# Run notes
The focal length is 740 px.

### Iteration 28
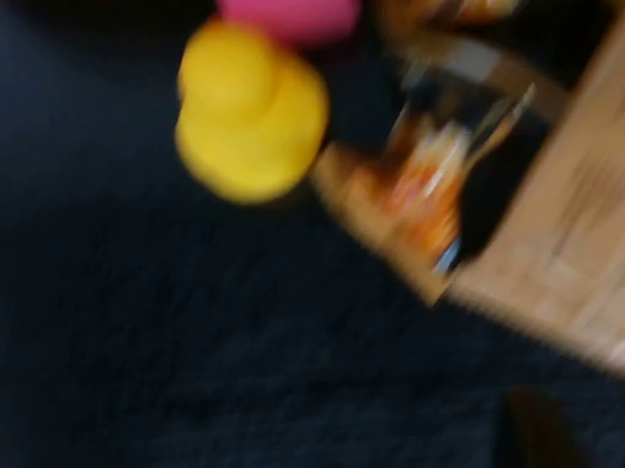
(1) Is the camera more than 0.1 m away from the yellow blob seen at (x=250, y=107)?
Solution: Yes.
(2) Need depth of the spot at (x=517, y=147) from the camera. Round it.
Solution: 0.21 m.
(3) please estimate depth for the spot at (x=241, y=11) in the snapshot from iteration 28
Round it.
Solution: 0.22 m.

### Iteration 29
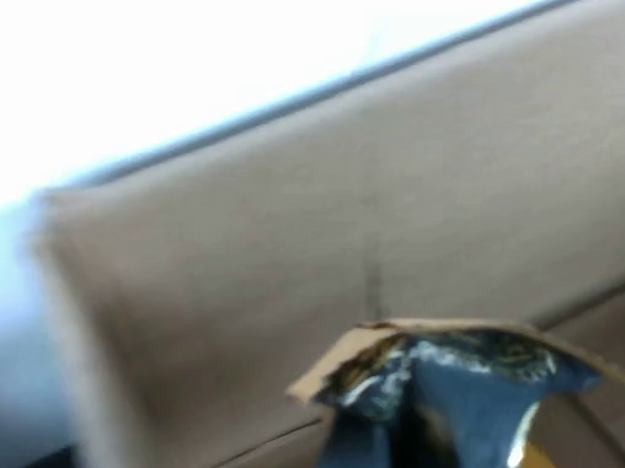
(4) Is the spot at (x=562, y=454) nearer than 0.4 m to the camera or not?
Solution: Yes.
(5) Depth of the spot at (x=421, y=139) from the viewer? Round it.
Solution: 0.23 m.
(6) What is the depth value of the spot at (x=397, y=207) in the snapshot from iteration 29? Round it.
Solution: 0.24 m.
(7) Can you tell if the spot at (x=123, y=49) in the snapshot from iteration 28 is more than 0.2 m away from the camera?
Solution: Yes.
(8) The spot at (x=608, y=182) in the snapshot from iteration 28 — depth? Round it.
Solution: 0.19 m.
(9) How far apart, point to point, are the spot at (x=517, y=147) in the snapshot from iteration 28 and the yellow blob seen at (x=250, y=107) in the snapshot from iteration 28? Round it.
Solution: 0.08 m.
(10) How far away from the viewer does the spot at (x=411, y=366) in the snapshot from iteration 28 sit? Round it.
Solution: 0.23 m.
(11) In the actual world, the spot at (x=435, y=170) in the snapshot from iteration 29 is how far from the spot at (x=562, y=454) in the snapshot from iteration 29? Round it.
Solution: 0.16 m.
